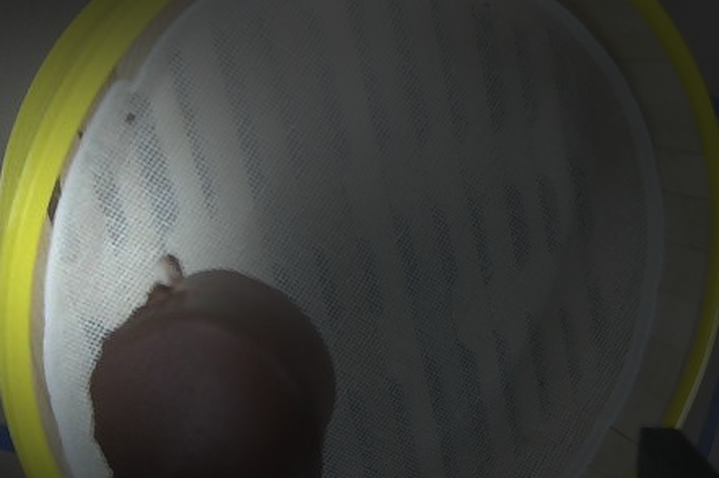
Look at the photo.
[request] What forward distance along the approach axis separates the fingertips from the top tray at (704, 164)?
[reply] 8.8 centimeters
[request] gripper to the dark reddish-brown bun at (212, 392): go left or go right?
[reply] left
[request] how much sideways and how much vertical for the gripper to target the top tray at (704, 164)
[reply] right 10.5 centimeters, up 5.2 centimeters
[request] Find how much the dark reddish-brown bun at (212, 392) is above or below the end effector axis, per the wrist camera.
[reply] up 2.9 centimeters
